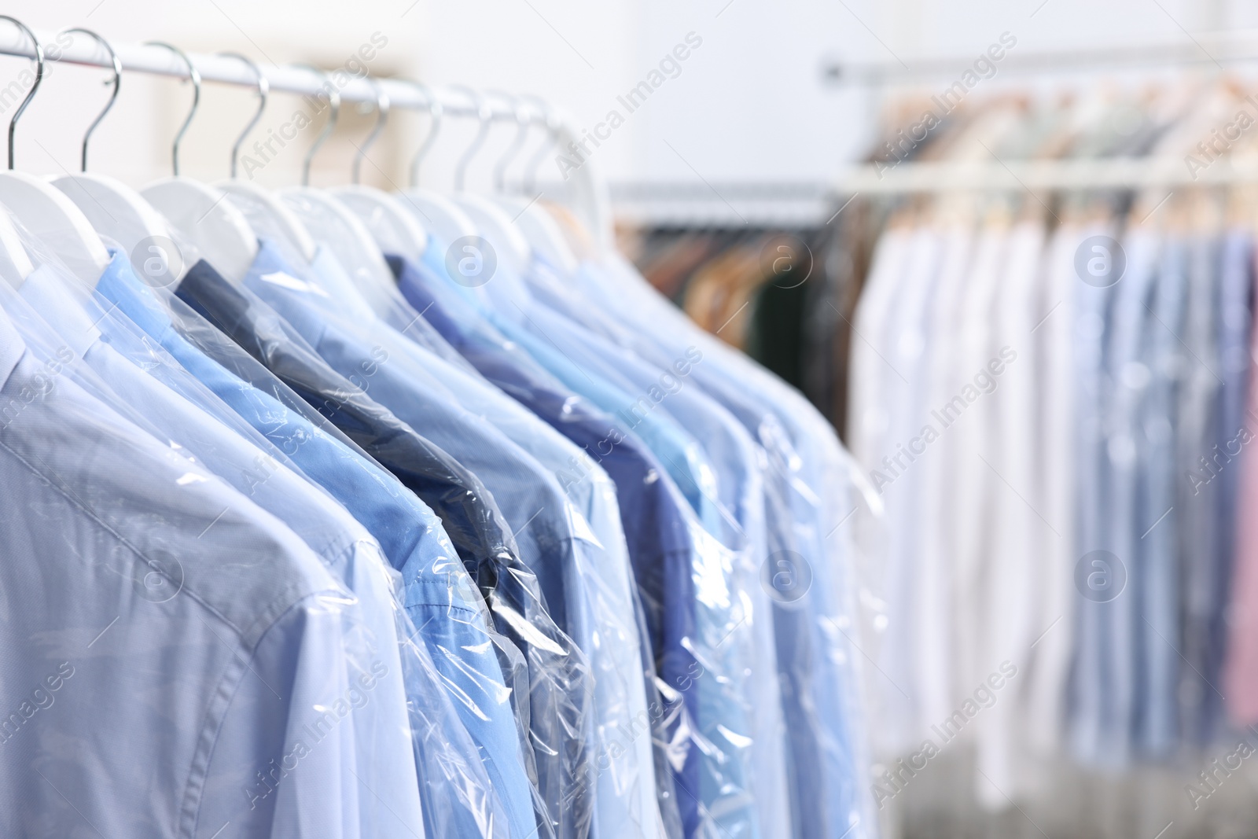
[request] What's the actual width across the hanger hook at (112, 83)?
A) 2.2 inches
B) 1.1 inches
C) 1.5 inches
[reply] C
